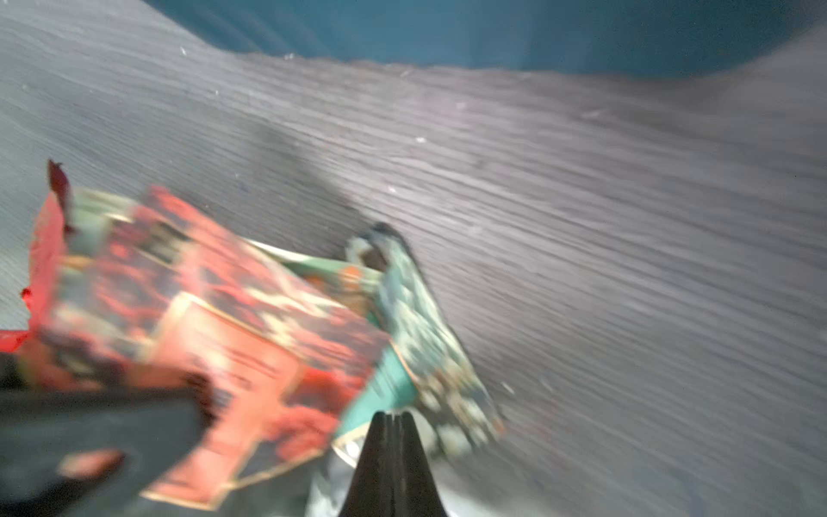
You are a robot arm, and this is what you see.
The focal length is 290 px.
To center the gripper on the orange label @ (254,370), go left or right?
left
